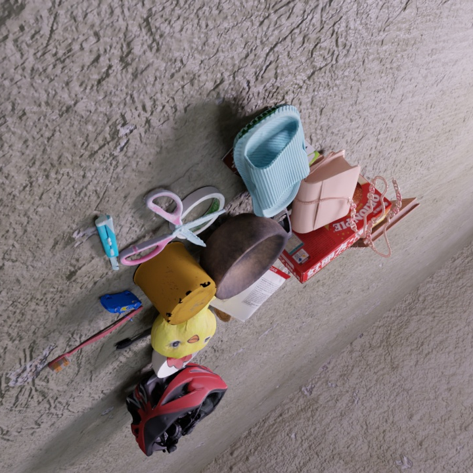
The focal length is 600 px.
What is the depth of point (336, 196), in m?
1.007
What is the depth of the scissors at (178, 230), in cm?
85.8
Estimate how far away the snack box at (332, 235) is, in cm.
120.4
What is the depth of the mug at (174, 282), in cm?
96.2
